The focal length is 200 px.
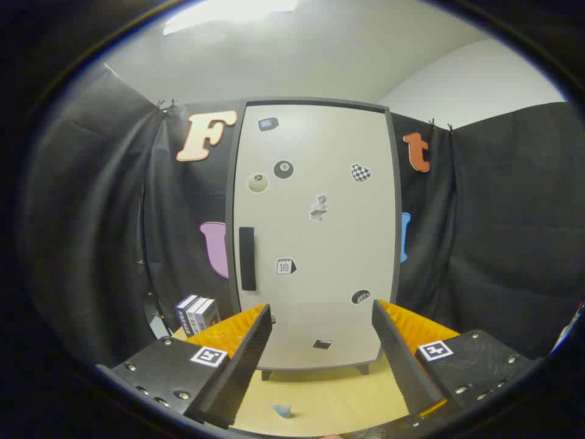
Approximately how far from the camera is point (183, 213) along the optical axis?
80.8cm

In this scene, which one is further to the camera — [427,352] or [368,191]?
[368,191]

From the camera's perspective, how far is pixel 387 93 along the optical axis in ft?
5.60

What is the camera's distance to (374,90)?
69.62 inches

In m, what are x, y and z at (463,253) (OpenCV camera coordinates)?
(0.928, 0.211, 0.785)

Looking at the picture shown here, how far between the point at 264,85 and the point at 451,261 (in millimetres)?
2478

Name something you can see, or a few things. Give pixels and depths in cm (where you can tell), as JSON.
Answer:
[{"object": "wooden table", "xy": [329, 396]}, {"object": "tall cabinet", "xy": [317, 244], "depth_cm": 37.4}, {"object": "dark vertical handle", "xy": [247, 258], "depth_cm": 35.1}]

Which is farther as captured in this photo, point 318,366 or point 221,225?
point 221,225

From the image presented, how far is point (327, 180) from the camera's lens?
0.38 m

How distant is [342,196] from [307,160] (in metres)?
0.11

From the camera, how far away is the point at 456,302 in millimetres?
755

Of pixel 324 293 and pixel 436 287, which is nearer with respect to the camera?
pixel 324 293

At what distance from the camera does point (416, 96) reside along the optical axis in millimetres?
1216

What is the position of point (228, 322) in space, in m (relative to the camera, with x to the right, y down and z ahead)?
(-0.043, 0.074, 0.107)

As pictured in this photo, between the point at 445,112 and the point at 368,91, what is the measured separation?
49.71 inches

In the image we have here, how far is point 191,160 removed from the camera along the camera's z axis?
80.9 cm

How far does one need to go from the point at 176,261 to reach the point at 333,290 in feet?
2.48

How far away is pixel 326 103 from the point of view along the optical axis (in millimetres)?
396
